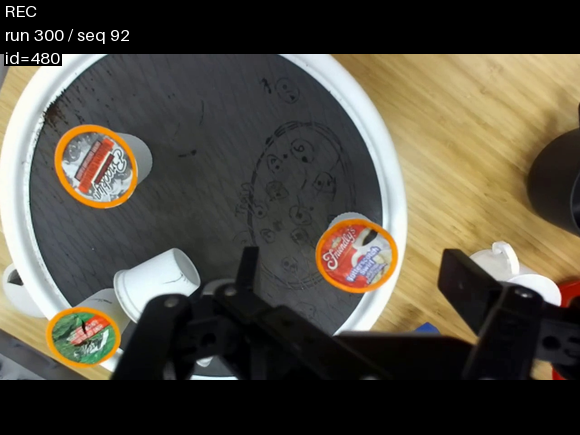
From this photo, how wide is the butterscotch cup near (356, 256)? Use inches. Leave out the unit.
2.0
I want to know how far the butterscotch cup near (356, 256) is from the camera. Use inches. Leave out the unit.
8.1
